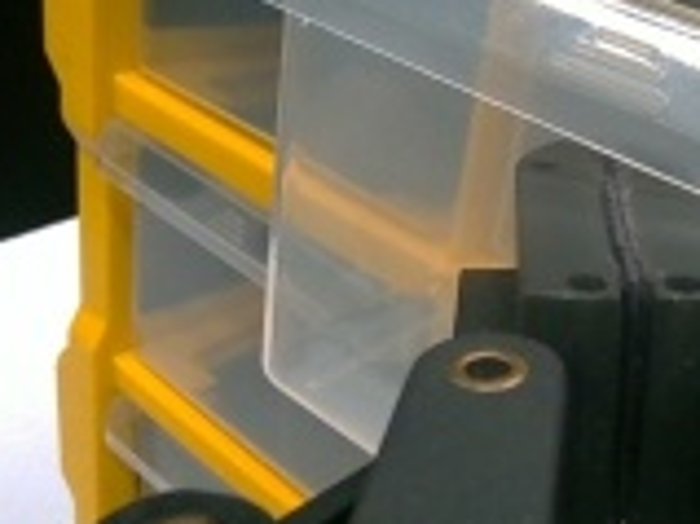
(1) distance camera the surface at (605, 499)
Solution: About 8.6 cm.
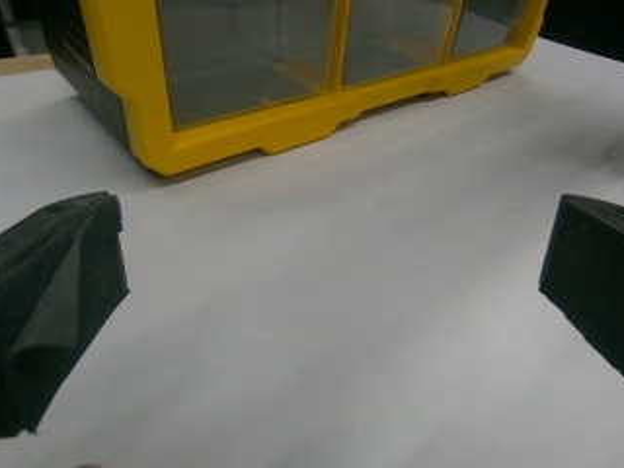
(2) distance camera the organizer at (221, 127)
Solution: About 23.4 cm.
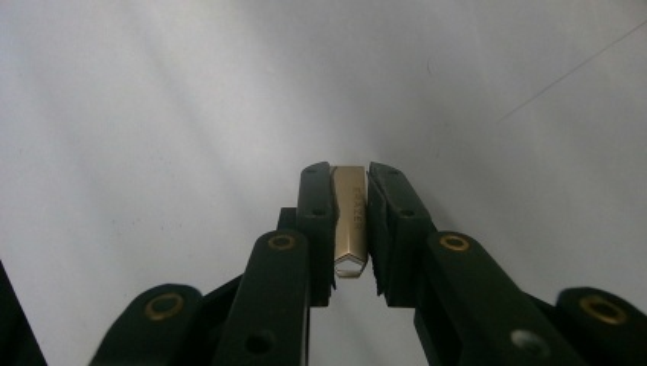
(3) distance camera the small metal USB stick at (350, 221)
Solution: About 9.2 cm.
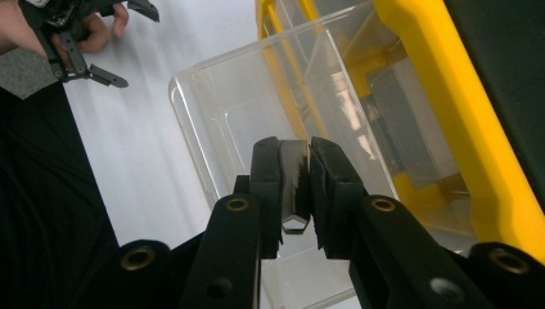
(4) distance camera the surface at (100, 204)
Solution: About 46.8 cm.
